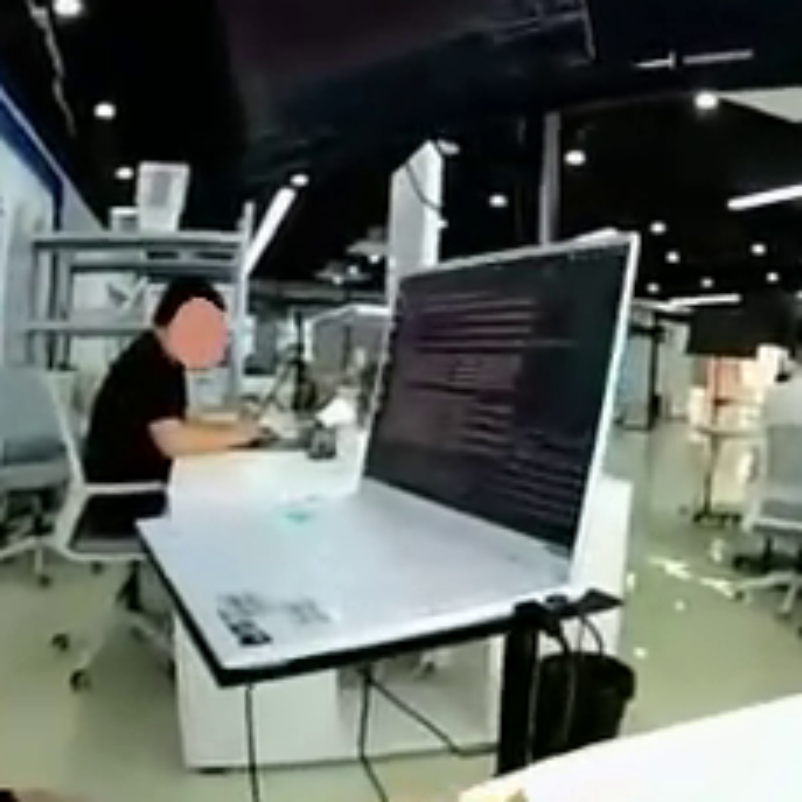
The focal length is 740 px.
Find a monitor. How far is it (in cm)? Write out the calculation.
Location: (502, 341)
Opposite edges: (472, 515), (522, 254)
Apparent size = sqrt((522 - 472)**2 + (515 - 254)**2) = 266 px
Real size ~ 21.9 cm
Depth = focal length * real size / apparent size = 740 * 21.9 / 266 = 60.9 cm
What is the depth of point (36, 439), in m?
3.358
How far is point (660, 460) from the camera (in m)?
5.002
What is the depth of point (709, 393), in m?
4.728
